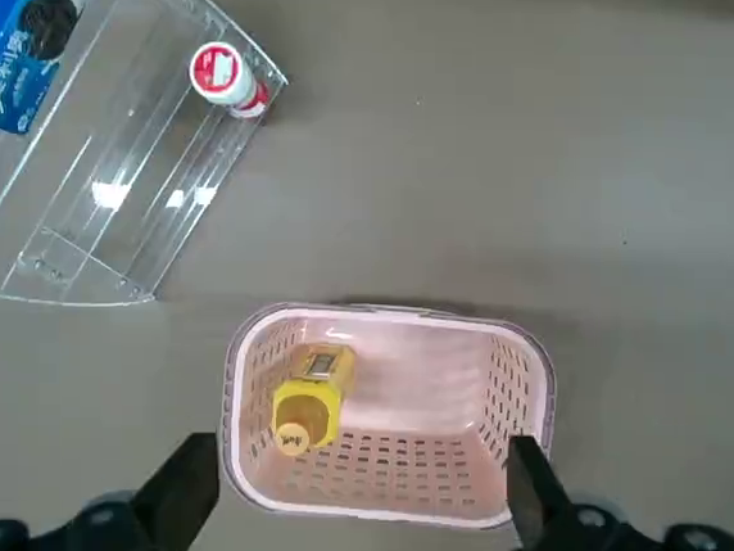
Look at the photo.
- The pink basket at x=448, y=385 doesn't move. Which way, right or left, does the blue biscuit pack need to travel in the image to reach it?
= right
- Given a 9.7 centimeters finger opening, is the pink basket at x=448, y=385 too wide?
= Yes
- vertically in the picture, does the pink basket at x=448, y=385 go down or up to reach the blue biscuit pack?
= up
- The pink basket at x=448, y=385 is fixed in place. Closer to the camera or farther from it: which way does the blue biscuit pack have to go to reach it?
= farther
